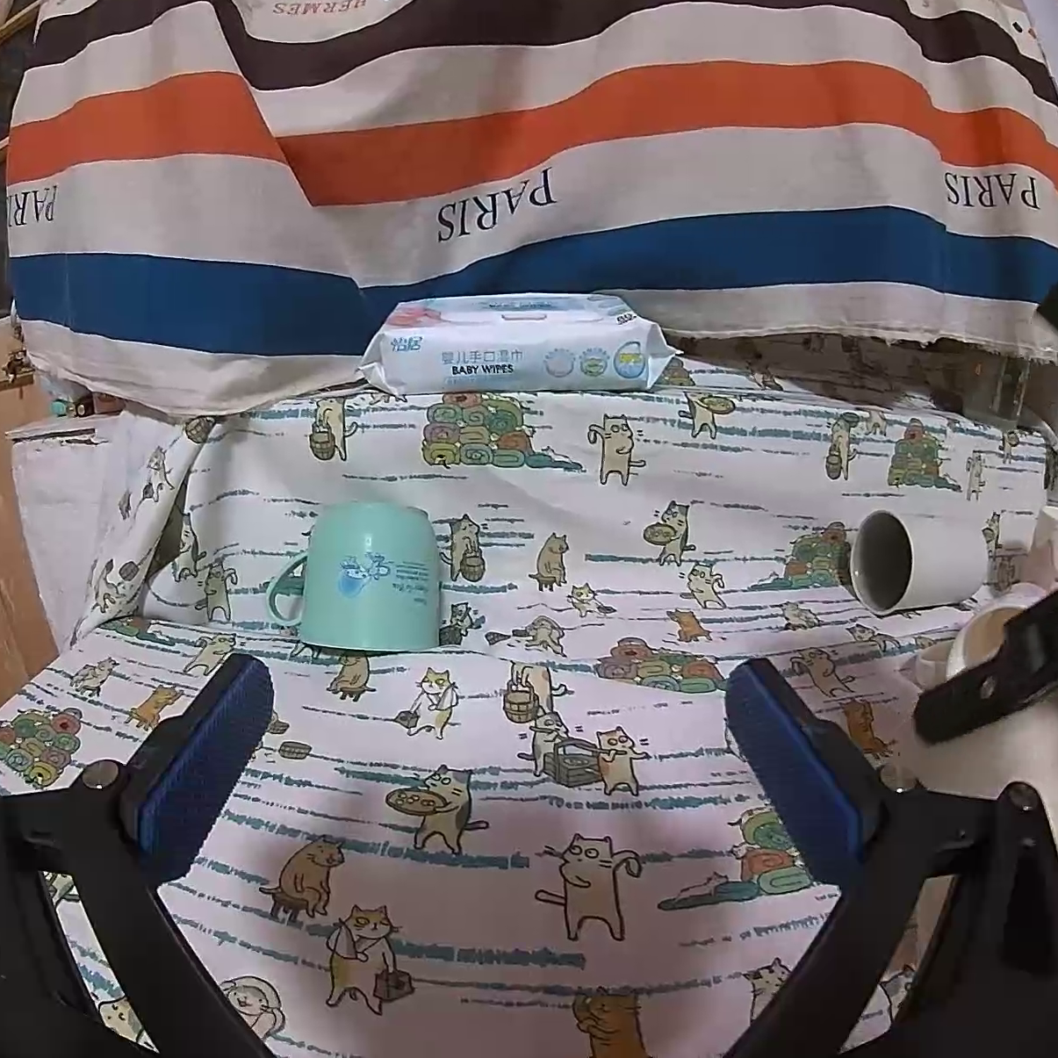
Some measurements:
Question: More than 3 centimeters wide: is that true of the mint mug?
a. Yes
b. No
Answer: a

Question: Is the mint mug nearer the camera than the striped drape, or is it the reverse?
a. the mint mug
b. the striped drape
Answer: a

